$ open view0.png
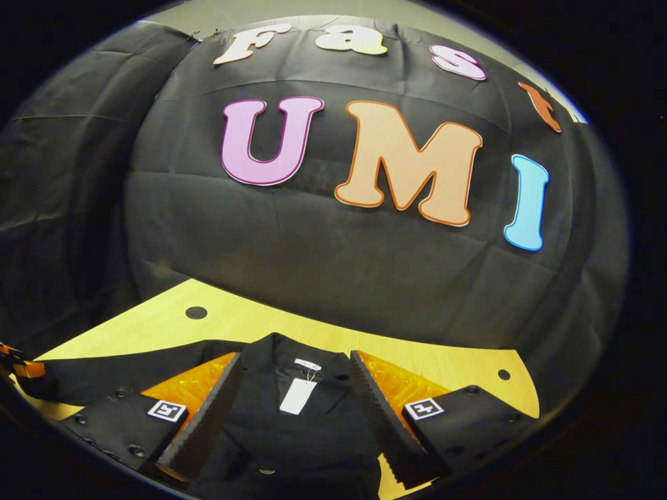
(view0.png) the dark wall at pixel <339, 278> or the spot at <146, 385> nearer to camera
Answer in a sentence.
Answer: Of the dark wall at pixel <339, 278> and the spot at <146, 385>, the camera is closer to the spot at <146, 385>.
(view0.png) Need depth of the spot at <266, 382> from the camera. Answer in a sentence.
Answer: The spot at <266, 382> has a depth from the camera of 305 mm.
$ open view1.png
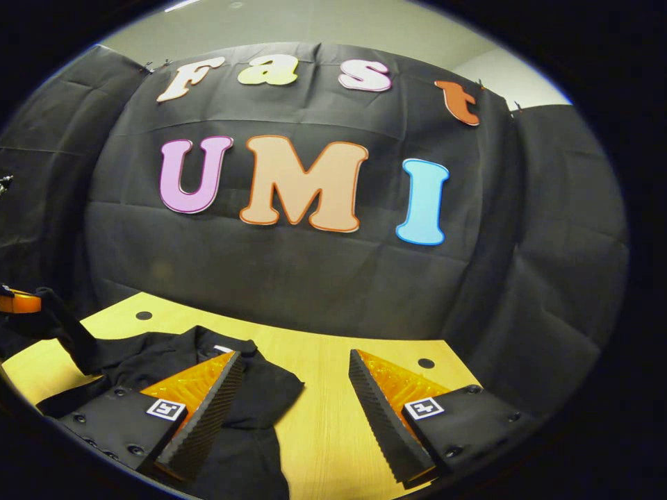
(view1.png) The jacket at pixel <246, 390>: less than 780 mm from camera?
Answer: yes
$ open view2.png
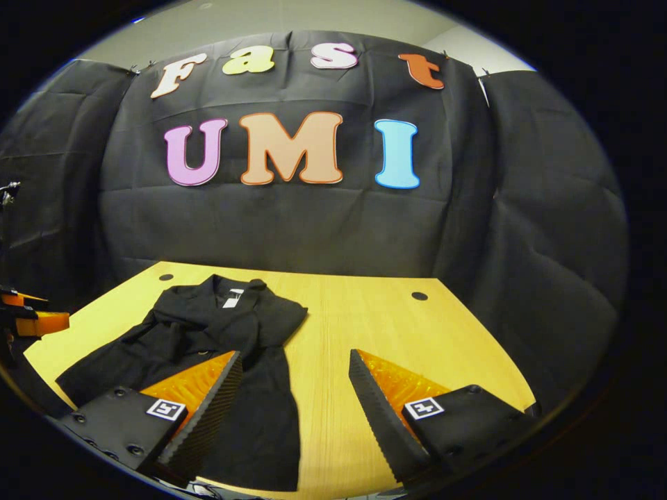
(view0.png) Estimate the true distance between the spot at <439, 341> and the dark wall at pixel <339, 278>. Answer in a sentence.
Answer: The actual distance between the spot at <439, 341> and the dark wall at pixel <339, 278> is close to 379 mm.
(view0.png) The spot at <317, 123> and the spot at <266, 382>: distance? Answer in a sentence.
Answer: The vector from the spot at <317, 123> to the spot at <266, 382> has a length of 637 mm.
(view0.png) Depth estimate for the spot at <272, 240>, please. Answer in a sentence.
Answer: From the lens, the spot at <272, 240> is about 586 mm away.
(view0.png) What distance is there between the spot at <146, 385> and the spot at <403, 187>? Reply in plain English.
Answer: Straight-line distance, the spot at <146, 385> to the spot at <403, 187>: 664 mm.
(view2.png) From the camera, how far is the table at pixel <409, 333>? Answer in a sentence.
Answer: Relative to the camera, the table at pixel <409, 333> sits at a depth of 432 mm.
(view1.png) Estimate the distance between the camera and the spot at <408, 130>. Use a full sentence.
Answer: The distance from the camera to the spot at <408, 130> comes out to 614 mm.
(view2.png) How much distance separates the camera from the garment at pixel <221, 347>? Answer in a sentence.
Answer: The picture puts the garment at pixel <221, 347> at a depth of 283 mm.
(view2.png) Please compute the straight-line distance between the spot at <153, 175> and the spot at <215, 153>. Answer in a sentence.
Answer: Between the spot at <153, 175> and the spot at <215, 153>, the distance is 306 mm.
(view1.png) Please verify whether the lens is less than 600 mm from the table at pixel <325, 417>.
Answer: yes
